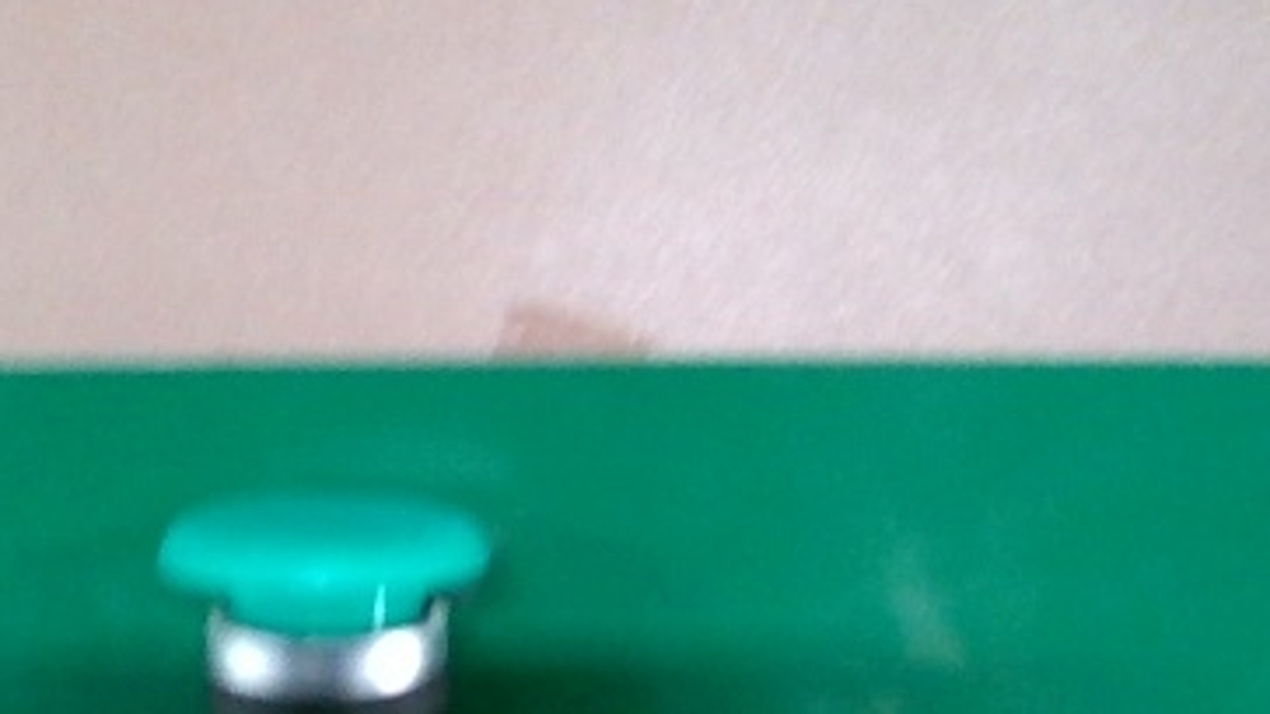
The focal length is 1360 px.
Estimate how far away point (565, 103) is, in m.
0.25
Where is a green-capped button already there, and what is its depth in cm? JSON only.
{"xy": [316, 561], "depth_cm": 16.3}
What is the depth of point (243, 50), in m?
0.25
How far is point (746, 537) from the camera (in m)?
0.18
